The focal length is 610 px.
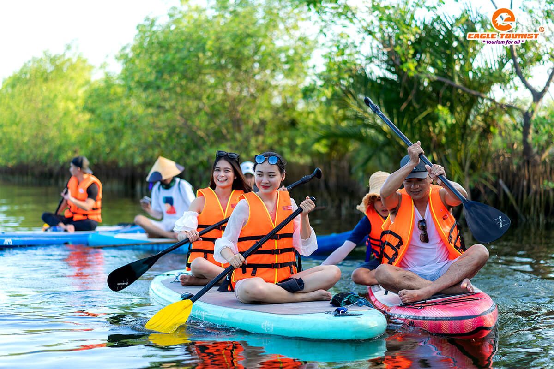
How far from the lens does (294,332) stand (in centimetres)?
416

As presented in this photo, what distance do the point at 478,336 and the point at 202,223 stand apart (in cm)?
255

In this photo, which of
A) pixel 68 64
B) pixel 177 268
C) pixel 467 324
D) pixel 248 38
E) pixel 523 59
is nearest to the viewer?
pixel 467 324

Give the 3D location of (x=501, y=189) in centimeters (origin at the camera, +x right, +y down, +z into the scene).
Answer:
(424, 9, 1148)

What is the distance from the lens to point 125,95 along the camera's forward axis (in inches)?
808

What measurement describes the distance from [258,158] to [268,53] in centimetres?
1408

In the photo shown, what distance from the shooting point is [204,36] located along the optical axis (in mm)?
18281

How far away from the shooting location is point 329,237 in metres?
8.23

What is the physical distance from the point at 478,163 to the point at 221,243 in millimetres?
8568

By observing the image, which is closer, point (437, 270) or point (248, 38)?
point (437, 270)

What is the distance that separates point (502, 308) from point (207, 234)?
2653 mm

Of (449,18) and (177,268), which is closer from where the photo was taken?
(177,268)

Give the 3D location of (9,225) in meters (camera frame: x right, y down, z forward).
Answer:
(-5.35, 0.83, 12.18)

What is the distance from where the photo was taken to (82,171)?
894cm

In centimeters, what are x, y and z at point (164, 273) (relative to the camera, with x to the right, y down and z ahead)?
(-110, 87, 596)

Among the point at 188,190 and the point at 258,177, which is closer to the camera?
the point at 258,177

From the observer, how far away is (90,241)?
876 cm

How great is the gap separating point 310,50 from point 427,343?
15367 millimetres

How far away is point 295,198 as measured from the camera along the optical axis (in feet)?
59.1

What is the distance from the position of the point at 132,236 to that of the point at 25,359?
5020 millimetres

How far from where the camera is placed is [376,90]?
12109 mm

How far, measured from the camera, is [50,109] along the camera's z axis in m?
39.9

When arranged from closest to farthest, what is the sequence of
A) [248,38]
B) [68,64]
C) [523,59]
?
1. [523,59]
2. [248,38]
3. [68,64]
